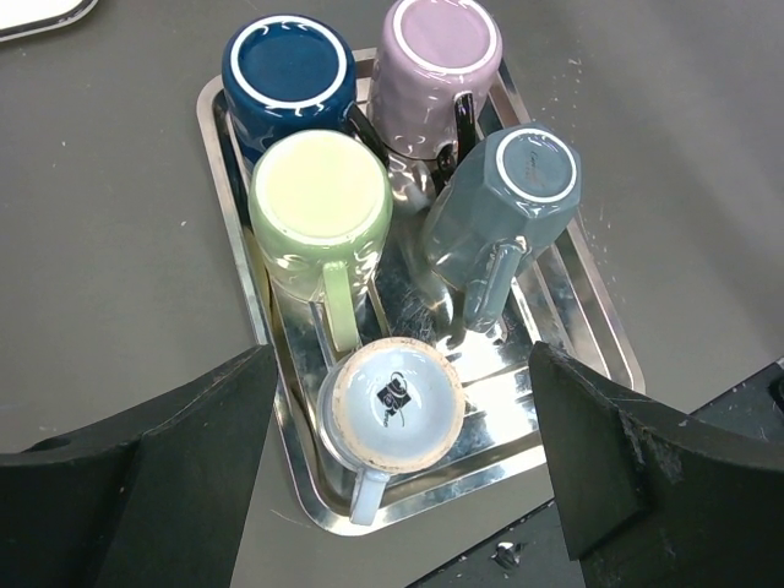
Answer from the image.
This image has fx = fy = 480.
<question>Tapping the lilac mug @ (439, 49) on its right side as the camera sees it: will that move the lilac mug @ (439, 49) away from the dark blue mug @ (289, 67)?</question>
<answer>no</answer>
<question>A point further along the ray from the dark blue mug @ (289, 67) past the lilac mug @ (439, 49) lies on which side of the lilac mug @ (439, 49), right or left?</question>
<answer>right</answer>
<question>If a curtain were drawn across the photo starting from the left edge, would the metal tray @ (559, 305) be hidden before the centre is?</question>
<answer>no</answer>
